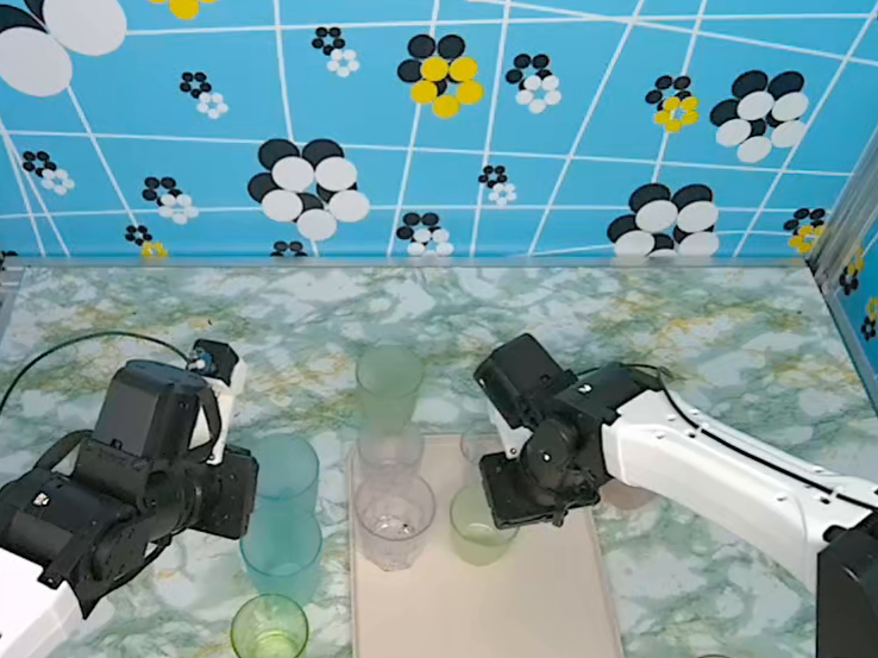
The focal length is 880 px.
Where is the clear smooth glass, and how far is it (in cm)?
(394, 509), 95.7 cm
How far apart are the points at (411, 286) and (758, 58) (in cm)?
50.3
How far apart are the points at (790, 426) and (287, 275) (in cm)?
67.0
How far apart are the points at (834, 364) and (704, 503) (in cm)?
65.9
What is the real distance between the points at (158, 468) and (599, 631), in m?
0.55
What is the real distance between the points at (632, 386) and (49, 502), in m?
0.42
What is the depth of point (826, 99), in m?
1.07
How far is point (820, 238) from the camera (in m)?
1.23
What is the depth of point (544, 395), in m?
0.72
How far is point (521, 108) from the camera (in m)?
1.09
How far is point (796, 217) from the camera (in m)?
1.22
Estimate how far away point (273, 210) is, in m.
1.20
